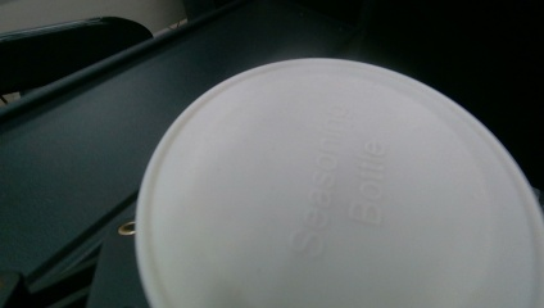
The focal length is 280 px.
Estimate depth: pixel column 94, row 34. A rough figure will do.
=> 63 cm
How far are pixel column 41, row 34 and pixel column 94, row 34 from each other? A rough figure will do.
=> 10 cm
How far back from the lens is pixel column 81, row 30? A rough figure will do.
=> 61 cm
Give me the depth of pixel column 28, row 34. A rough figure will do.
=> 56 cm
